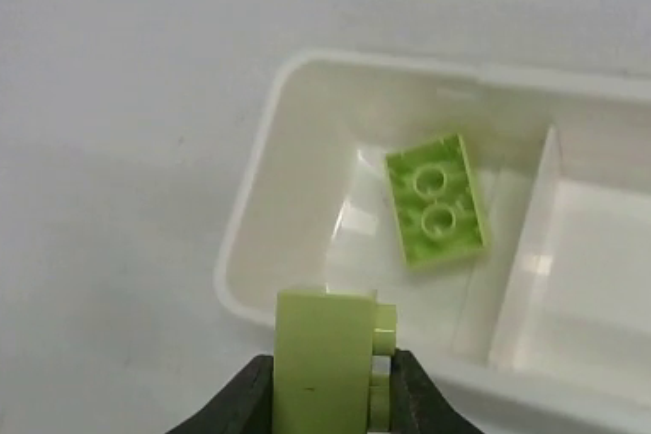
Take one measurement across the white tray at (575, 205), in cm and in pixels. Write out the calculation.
Real span ≈ 10.0 cm
Edge pixels: (553, 416), (589, 76)
Span in the image = √((589 - 553)² + (416 - 76)²) = 342 px
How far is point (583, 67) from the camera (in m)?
0.264
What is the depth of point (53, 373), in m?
0.331
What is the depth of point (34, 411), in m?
0.331
